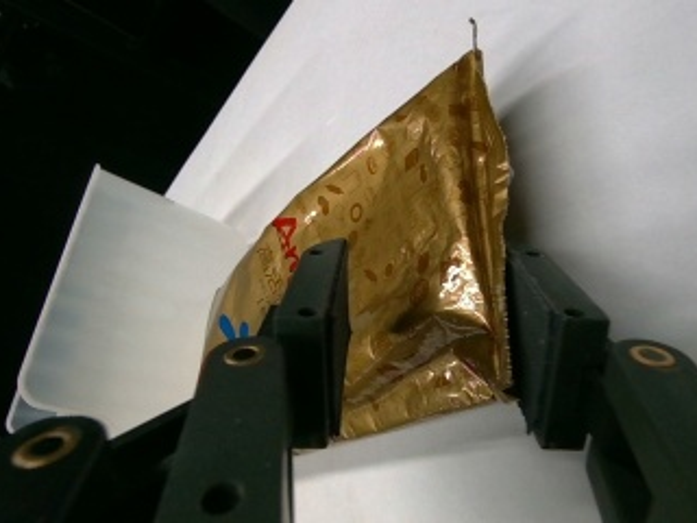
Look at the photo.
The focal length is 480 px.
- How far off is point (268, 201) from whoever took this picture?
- 29.5 cm
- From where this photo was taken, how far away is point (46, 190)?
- 129.7 cm
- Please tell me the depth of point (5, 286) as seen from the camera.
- 118.4 cm
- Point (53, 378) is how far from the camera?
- 20.5 cm
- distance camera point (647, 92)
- 10.6 cm
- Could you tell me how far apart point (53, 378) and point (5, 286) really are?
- 120.2 cm
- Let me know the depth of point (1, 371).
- 113.5 cm
